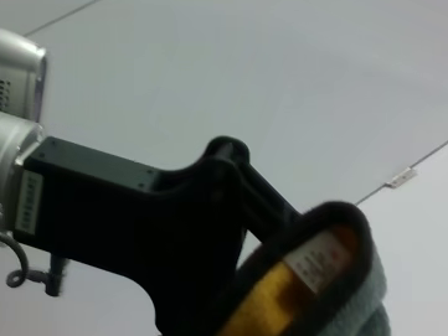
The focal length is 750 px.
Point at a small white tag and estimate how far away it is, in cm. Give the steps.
Location: (320, 259)
Opposite edges: (299, 277), (338, 241)
Span in the image = sqrt((338 - 299)^2 + (277 - 241)^2) = 53 px
Physical span: about 1.8 cm
Depth = focal length * physical span / span in the image = 750 * 1.8 / 53 = 25.5 cm
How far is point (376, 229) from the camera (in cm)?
92.4
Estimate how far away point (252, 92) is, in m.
0.852
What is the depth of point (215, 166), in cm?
28.5
